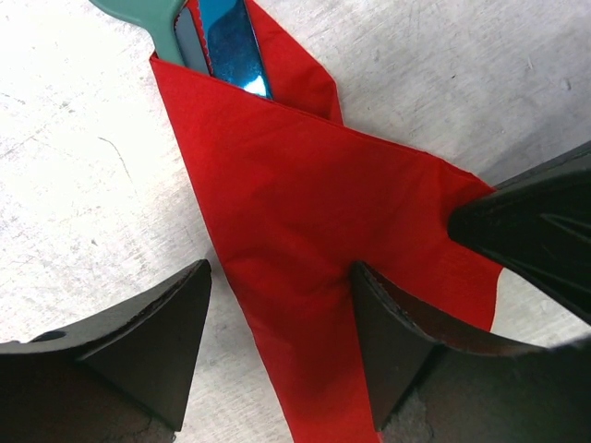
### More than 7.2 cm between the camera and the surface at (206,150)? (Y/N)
Y

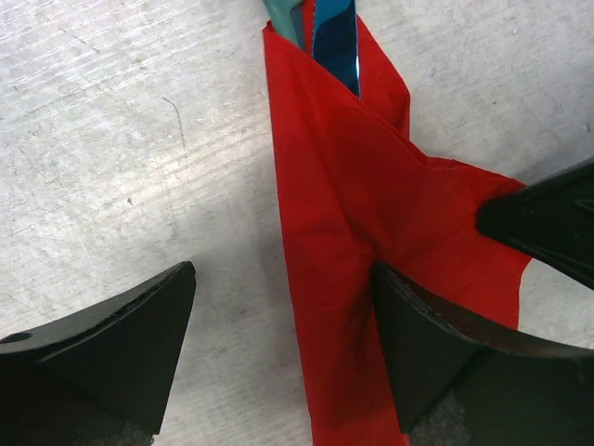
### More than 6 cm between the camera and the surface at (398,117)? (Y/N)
Y

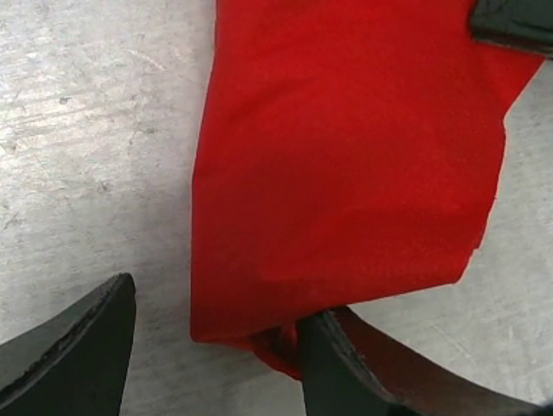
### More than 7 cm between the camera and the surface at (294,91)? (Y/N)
Y

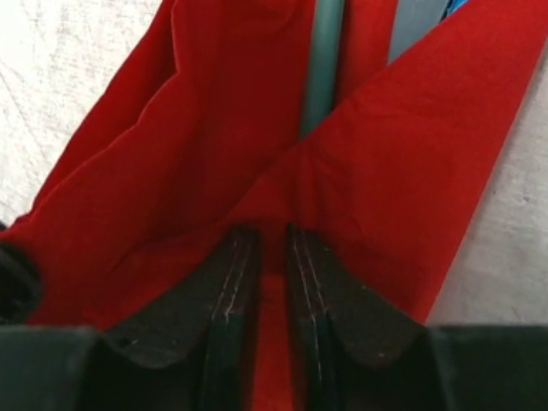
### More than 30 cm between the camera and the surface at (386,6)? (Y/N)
N

